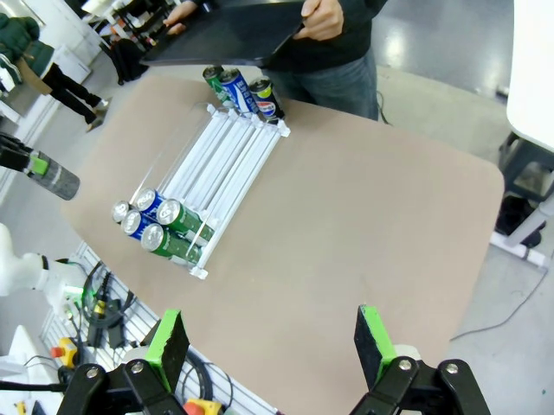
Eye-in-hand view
> Within the camera frame, is the green can at (x=158, y=241) situated up or down from the can rack at (x=210, y=176)?
down
> Is a finger opening of 3 inches wide enough for the green can at (x=158, y=241)? (yes/no)
yes
> On screen, must the Pepsi can at (x=234, y=82) move down or up to reach the green can at (x=158, y=241)?
down
